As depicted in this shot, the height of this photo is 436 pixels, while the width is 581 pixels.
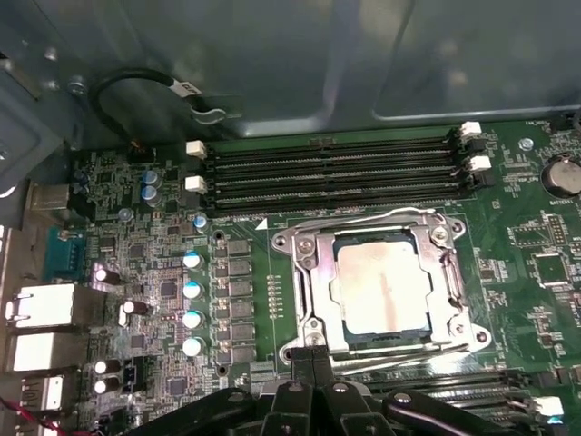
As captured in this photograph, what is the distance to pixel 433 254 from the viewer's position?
0.181 m

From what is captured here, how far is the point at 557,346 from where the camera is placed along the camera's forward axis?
174 mm

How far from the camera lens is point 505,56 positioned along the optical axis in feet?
0.534

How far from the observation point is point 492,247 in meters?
0.189

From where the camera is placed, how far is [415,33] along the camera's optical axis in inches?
5.74

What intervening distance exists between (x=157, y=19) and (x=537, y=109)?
0.206 m

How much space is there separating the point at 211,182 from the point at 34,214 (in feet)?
0.276

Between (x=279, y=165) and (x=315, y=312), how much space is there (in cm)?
8.0

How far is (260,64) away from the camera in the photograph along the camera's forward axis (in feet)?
0.521

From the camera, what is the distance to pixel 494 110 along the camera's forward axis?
204 mm

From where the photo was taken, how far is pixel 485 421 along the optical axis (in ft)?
0.311

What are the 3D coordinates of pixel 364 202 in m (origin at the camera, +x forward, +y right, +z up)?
(0.195, 0.041, 0.011)

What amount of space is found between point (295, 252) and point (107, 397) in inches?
4.36

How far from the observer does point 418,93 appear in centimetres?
18.4

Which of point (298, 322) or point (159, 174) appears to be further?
point (159, 174)

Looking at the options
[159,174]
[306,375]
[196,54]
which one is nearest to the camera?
[306,375]

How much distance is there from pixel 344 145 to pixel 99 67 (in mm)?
125

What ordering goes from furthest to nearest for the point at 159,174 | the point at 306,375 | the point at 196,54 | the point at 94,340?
the point at 159,174
the point at 94,340
the point at 196,54
the point at 306,375

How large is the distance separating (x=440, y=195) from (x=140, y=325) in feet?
0.554

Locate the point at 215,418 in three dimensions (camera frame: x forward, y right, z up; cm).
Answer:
(9.6, -2.0, -5.3)

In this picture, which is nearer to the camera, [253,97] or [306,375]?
[306,375]

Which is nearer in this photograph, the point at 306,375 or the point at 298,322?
the point at 306,375

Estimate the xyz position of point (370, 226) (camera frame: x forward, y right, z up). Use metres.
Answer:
(0.188, 0.043, -0.003)
